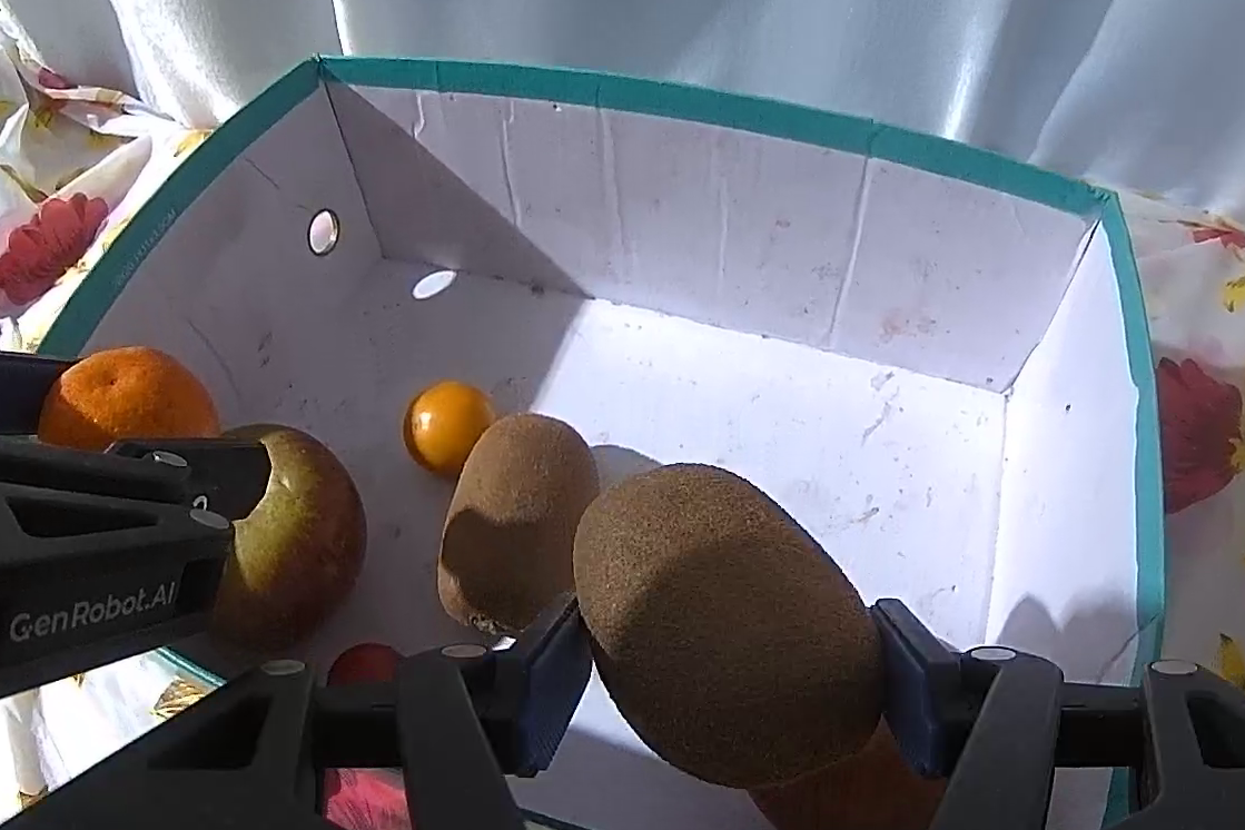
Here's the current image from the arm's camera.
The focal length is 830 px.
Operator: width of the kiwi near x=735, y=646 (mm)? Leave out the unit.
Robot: 40
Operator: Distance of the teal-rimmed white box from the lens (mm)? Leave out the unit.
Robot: 303
